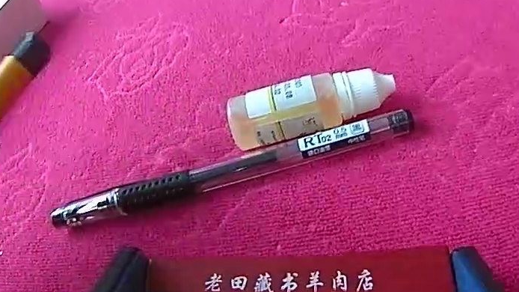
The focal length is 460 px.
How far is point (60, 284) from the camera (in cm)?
15.2
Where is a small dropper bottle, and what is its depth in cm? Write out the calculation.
Position in the image: (303, 104)
Endpoints: (228, 127), (394, 80)
Apparent size = √((394 − 228)² + (127 − 80)²) = 173 px
True size ≈ 6.2 cm
Depth = focal length × true size ÷ apparent size = 460 × 6.2 ÷ 173 = 16.5 cm
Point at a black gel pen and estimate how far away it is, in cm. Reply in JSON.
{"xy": [227, 171], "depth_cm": 16.2}
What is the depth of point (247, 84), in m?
0.202
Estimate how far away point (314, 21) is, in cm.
22.0
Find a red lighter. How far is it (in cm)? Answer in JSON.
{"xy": [303, 284], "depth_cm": 10.6}
